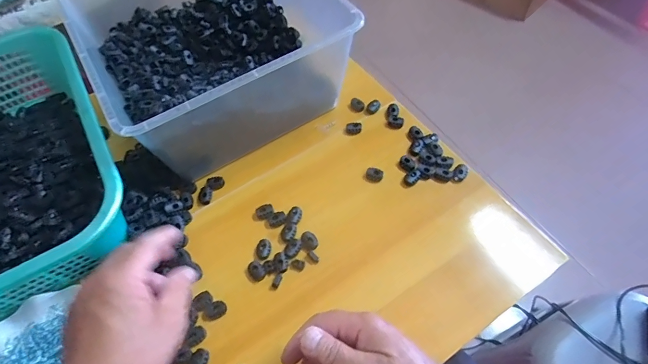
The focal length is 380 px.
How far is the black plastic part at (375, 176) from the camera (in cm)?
48.9
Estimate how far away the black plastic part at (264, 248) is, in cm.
44.2
